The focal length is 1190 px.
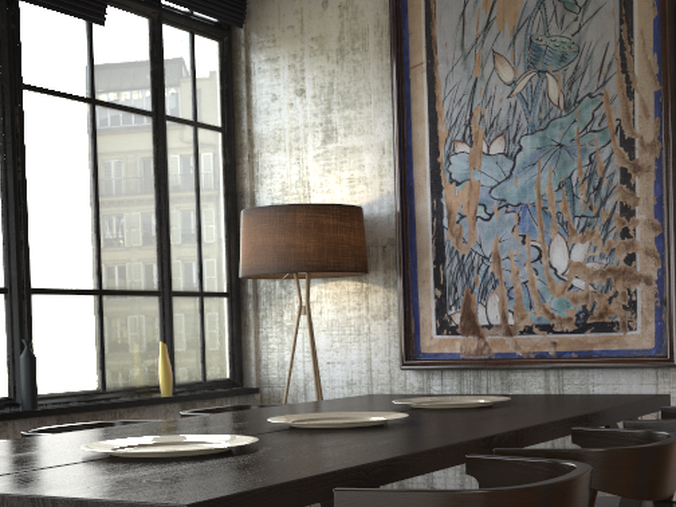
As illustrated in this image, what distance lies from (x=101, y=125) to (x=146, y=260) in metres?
0.81

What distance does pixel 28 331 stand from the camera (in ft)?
19.7

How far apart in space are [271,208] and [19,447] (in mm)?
3076

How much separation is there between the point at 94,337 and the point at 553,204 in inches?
103

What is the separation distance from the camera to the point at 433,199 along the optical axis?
6.96 metres

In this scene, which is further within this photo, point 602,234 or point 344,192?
point 344,192

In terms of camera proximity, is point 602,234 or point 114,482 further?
point 602,234

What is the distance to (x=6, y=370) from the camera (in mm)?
5891

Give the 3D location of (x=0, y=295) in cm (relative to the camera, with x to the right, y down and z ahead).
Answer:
(-167, 21, 590)

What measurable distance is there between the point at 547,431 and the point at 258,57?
13.7 ft

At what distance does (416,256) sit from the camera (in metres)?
7.00

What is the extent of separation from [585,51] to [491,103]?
592 mm

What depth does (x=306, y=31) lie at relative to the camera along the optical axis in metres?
7.52

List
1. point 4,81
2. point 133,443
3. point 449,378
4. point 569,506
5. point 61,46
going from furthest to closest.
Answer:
point 449,378 → point 61,46 → point 4,81 → point 133,443 → point 569,506

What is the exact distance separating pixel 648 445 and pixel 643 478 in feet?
0.31

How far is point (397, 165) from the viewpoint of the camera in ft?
23.0

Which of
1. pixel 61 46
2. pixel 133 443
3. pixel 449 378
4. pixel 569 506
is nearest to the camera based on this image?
pixel 569 506

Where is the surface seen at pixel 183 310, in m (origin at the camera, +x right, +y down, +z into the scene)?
(-0.93, 0.34, 7.14)

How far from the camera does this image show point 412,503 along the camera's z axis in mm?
2591

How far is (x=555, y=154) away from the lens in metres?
6.59

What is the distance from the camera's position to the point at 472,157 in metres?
6.84

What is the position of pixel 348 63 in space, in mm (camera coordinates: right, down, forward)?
(62, -1142, 7361)

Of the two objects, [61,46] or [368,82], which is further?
[368,82]
